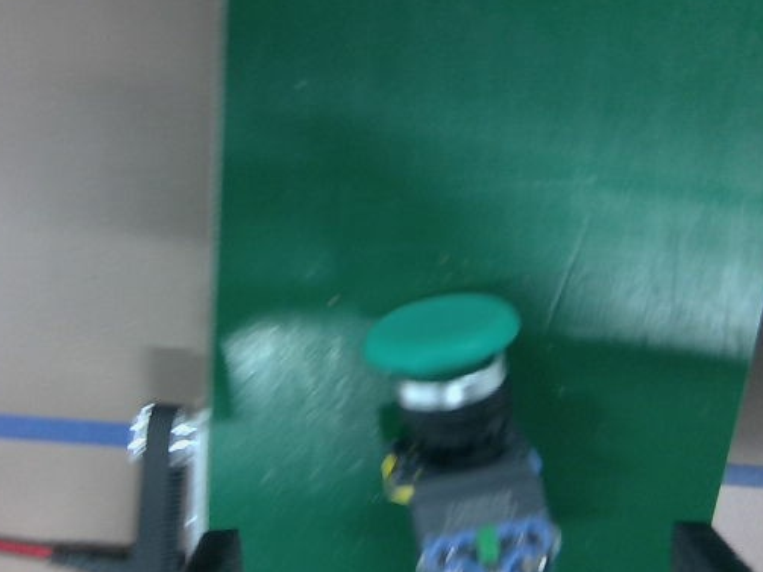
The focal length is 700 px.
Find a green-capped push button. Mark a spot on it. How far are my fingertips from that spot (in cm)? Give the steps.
Where the fingertips would meet: pixel (450, 541), depth ≈ 16.0 cm
Green-capped push button: pixel (437, 339), depth ≈ 18.0 cm
Forward = object depth - fingertip depth = 18.0 - 16.0 = 2.0 cm
Right of the fingertips ≈ -0.2 cm
Down from the fingertips ≈ -4.5 cm
Distance = √(forward² + right² + down²) = √(2.0² + (-0.2)² + (-4.5)²) = 4.9 cm
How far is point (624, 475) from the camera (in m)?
0.202
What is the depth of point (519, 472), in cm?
17.9
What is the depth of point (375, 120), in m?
0.176
